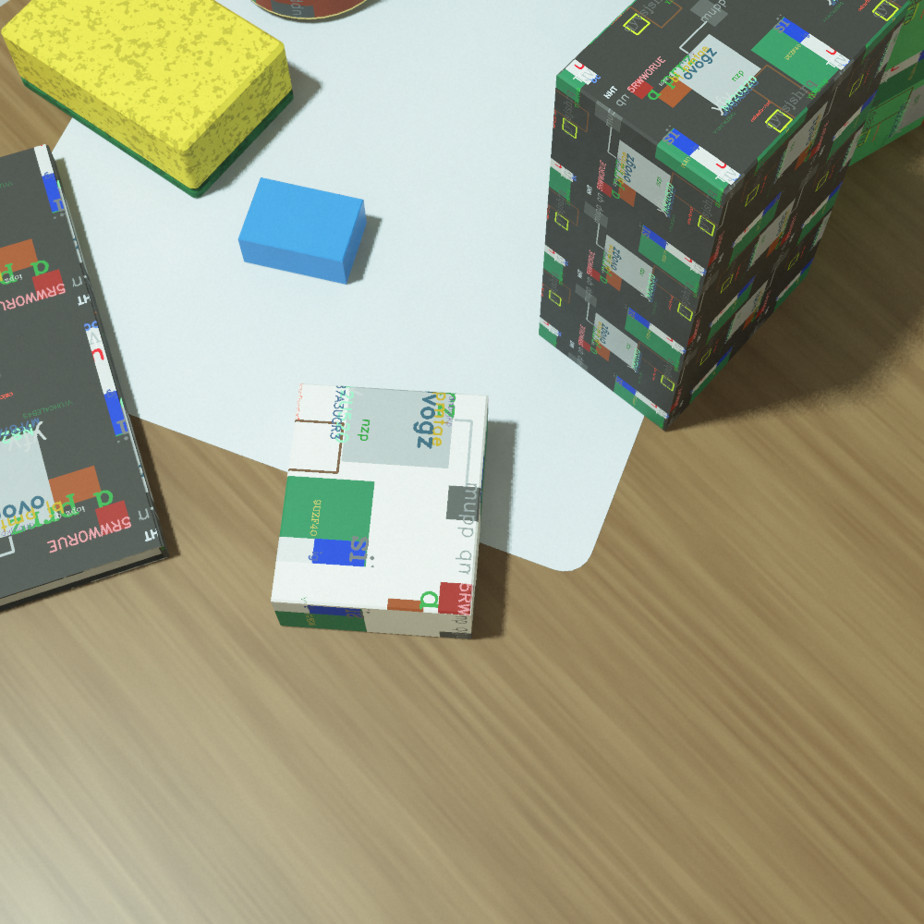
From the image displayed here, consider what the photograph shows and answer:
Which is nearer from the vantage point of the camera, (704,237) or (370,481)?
(704,237)

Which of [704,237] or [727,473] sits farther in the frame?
[727,473]

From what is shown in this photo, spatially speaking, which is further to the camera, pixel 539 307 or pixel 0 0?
pixel 0 0

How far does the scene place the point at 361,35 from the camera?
2.260 ft

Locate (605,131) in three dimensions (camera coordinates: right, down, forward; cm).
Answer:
(4.4, -10.2, 47.7)

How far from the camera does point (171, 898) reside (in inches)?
21.37

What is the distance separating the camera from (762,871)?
21.41 inches

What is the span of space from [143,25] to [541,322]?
209 millimetres

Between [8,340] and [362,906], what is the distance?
261mm

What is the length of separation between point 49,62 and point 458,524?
10.40 inches

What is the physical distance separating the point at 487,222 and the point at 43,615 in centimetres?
24.0

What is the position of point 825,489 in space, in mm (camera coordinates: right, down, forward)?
(141, 11, 601)

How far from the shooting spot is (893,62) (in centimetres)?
59.6

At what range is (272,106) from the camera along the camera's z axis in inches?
26.08

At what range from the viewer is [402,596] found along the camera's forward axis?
1.815ft

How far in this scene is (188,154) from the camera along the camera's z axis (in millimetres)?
628

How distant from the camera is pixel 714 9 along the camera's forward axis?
1.579ft
